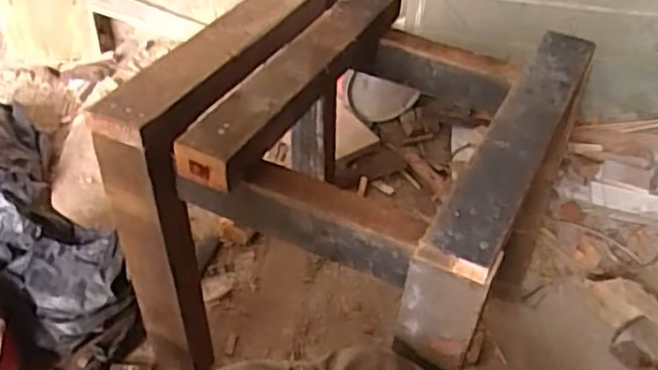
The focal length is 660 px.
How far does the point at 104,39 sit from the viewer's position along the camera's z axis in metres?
1.440

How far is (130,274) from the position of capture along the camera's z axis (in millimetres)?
749

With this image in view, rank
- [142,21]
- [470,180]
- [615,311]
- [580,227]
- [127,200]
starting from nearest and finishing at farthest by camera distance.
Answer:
[470,180] → [127,200] → [615,311] → [580,227] → [142,21]

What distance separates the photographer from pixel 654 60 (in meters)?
1.248

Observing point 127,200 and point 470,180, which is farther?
point 127,200

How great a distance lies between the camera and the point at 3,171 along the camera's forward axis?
95.5 cm

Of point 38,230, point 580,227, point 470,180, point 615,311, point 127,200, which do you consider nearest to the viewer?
point 470,180

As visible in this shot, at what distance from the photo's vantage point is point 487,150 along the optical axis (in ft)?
1.890

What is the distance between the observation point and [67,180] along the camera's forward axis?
1.090 meters

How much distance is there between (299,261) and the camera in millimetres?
986

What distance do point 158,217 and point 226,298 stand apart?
0.320 metres

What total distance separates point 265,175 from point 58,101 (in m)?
0.837

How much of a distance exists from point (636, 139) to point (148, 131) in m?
0.958

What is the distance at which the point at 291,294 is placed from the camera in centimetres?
94.4

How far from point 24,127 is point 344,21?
68.0 centimetres

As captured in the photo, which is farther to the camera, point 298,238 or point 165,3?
point 165,3

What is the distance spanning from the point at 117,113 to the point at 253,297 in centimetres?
42.3

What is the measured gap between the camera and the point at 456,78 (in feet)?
2.488

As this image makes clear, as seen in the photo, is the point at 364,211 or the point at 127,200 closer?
the point at 364,211

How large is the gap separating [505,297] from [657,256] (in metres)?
0.279

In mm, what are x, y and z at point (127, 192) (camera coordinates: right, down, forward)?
(-191, 7, 636)

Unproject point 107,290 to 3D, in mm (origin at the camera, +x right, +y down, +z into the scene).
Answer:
(-251, 120, 758)

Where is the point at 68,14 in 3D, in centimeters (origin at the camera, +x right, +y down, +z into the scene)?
(-49.9, -32.6, 130.1)
